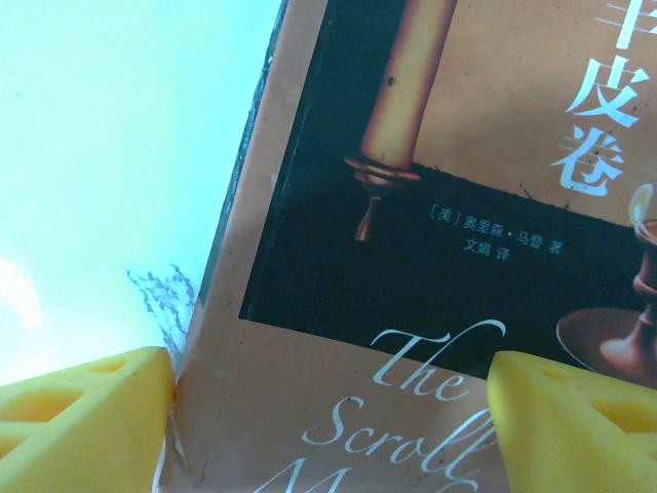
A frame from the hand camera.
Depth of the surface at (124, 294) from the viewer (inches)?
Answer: 3.8
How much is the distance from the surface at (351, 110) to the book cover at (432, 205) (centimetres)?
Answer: 2.9
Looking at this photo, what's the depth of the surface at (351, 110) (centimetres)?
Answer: 9.0
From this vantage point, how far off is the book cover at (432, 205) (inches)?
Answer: 3.7
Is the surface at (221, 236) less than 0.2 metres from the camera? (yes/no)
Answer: yes
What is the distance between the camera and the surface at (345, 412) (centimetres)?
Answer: 9.7
